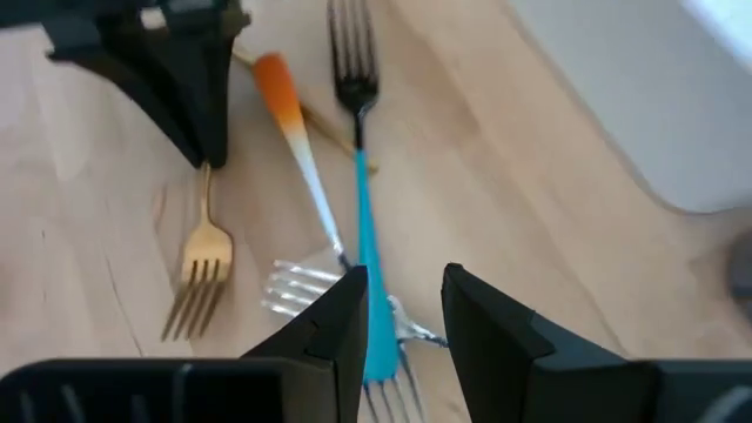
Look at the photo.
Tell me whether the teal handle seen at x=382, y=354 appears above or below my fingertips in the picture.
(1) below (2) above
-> (1) below
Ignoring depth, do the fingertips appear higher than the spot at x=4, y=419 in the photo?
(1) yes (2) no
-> (1) yes
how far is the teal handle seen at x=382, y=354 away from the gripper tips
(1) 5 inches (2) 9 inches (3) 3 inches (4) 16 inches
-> (3) 3 inches
